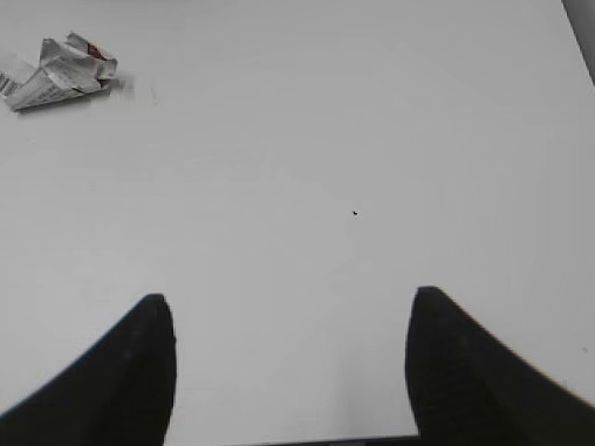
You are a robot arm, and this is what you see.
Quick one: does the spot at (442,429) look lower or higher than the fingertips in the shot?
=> lower
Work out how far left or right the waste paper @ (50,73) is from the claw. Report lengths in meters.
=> 0.152 m left
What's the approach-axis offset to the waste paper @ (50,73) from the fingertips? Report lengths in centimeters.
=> ~28.5 cm
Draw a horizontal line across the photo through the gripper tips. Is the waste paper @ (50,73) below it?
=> no
